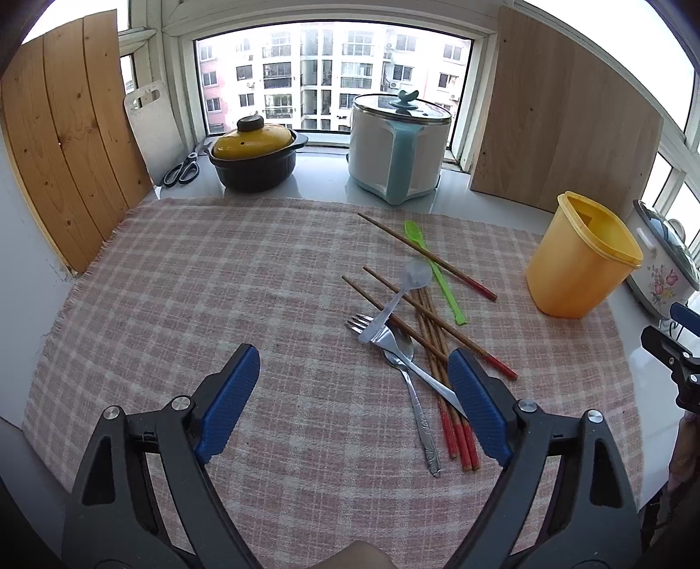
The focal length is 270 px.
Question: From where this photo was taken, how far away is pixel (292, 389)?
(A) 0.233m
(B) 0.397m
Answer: A

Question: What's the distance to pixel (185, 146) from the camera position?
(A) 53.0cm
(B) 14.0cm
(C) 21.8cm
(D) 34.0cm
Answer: A

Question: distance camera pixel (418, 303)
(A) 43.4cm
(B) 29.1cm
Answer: B

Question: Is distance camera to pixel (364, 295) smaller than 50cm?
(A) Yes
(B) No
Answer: A

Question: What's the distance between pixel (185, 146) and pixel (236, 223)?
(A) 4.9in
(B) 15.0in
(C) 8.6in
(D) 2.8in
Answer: B

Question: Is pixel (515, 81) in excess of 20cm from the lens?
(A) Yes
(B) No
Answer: A

